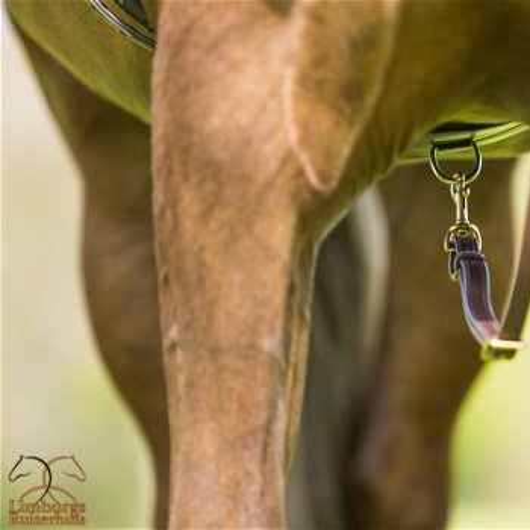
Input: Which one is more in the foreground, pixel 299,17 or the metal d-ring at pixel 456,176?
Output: pixel 299,17
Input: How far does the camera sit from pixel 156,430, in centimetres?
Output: 340.3
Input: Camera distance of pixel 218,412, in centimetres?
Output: 215.8
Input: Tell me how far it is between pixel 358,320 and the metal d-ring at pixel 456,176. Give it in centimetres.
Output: 104.9
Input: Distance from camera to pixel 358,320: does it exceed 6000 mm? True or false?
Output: False
